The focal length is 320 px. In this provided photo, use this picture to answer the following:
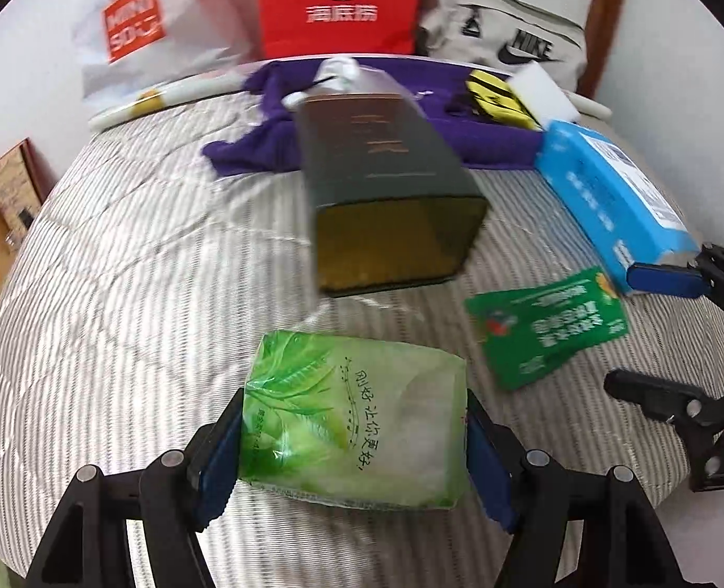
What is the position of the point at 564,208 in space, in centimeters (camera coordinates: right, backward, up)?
(17.8, -23.7, 7.8)

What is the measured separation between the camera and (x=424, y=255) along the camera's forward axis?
15.5 centimetres

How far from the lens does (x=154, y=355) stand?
143mm

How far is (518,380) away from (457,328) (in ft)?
0.14

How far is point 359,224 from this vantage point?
5.12 inches

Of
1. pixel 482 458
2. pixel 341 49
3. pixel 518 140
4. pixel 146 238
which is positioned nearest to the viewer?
pixel 482 458

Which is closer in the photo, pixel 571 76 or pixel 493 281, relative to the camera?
pixel 493 281

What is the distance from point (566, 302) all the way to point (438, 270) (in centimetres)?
9.0

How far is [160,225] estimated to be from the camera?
0.648ft

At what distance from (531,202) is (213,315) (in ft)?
0.82

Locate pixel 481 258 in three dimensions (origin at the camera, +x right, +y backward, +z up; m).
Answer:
(0.075, -0.192, 0.023)

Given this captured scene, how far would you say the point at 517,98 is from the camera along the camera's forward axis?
0.30 metres

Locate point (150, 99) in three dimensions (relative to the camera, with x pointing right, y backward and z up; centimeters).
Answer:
(-27.1, -29.3, 25.8)

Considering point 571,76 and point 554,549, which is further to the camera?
point 571,76

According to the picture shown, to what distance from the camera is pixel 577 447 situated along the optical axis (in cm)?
12.8

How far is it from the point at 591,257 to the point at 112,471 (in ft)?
1.11

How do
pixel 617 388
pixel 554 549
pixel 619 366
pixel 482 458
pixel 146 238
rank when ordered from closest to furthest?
1. pixel 554 549
2. pixel 482 458
3. pixel 617 388
4. pixel 619 366
5. pixel 146 238

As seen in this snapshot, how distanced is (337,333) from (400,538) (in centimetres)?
10.2

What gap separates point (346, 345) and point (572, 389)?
5.24 inches

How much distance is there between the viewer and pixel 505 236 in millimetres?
206

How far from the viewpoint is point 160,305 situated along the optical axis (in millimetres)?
160

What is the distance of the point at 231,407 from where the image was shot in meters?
0.10

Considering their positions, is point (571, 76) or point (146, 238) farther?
point (571, 76)
